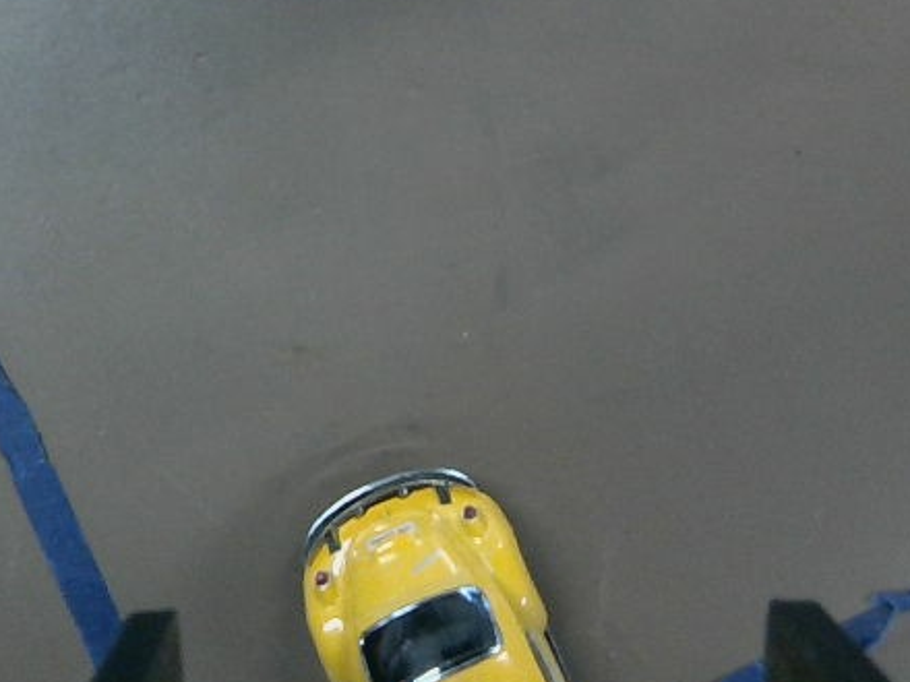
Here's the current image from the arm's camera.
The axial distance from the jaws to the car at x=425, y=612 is 1.2 in.
